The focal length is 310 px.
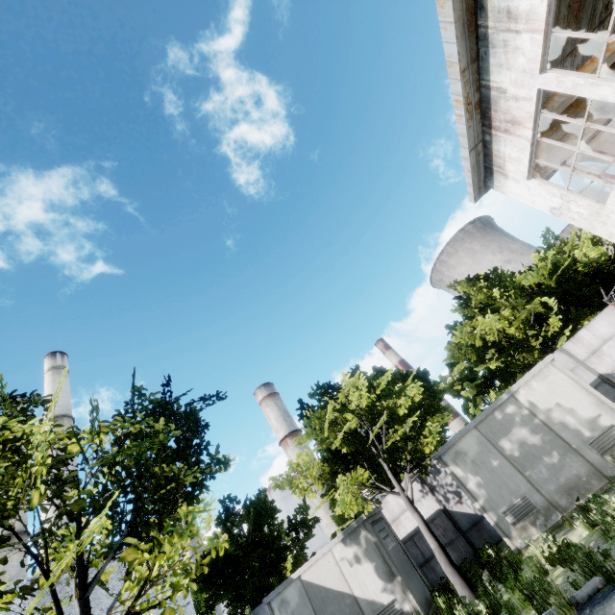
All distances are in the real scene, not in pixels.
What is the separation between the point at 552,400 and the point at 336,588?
10.3 meters

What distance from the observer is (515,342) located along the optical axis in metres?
14.9

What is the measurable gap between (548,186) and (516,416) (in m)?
8.29

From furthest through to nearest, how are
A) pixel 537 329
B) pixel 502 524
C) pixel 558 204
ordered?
pixel 537 329 > pixel 558 204 > pixel 502 524

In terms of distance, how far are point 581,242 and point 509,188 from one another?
26.2ft

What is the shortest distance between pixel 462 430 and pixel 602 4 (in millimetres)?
15702

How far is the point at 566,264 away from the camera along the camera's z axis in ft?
53.3

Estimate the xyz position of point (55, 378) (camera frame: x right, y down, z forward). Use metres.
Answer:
(-25.13, 7.04, 30.64)

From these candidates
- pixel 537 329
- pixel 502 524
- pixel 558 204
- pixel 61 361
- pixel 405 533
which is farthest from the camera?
pixel 61 361

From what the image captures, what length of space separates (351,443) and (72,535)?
8.91 m

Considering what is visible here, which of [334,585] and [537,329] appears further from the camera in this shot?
[537,329]

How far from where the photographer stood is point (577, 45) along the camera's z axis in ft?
36.9

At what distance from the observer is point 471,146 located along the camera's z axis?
38.4 ft

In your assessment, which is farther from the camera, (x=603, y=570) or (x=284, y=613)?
(x=284, y=613)

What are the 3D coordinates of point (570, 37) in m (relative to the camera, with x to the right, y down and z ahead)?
(9.27, -9.51, 10.85)

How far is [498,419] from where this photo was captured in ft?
35.8

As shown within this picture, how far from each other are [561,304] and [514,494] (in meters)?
9.34

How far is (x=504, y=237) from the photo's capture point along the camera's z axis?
262ft

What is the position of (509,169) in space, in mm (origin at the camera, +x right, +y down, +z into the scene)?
(7760, -5290, 11797)

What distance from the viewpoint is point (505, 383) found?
16.7 meters

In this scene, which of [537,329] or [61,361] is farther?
[61,361]

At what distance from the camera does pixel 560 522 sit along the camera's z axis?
9.24 m

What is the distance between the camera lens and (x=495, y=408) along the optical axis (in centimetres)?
1105
